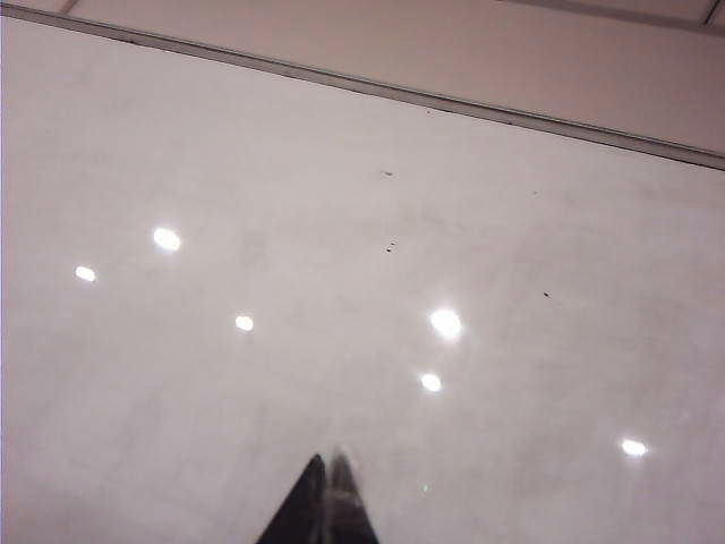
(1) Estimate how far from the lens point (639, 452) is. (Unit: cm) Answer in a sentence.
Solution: The estimated depth of point (639, 452) from the camera is 36 cm.
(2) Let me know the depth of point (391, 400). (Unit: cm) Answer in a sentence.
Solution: The distance between the lens and point (391, 400) is 38 cm.
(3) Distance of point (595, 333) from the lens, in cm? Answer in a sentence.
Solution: Looking through the camera, point (595, 333) is about 39 cm away.
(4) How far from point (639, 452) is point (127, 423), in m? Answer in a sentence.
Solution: The distance separating point (127, 423) and point (639, 452) is roughly 0.37 m.
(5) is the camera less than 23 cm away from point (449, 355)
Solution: no
